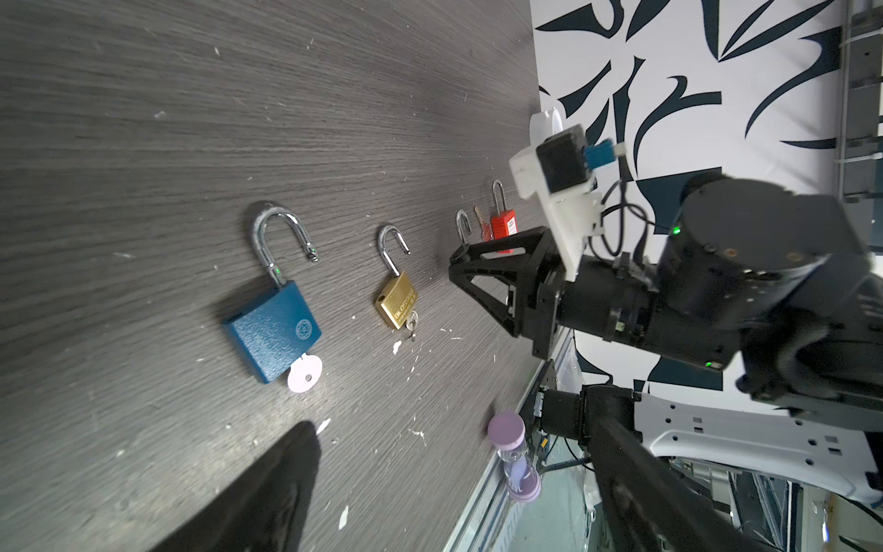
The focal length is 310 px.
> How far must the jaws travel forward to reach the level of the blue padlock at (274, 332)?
approximately 6.2 centimetres
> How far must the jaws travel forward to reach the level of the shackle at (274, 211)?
approximately 9.8 centimetres
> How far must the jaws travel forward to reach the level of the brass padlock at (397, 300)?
approximately 13.7 centimetres
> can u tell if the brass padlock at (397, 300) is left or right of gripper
left
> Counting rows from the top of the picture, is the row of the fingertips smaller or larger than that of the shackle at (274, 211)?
larger
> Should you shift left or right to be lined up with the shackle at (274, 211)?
left
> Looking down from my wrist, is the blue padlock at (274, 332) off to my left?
yes
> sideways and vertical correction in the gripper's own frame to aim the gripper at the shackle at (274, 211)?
9.3 centimetres left, then 3.8 centimetres up
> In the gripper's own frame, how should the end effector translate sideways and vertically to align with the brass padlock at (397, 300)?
3.9 centimetres left, then 4.0 centimetres down
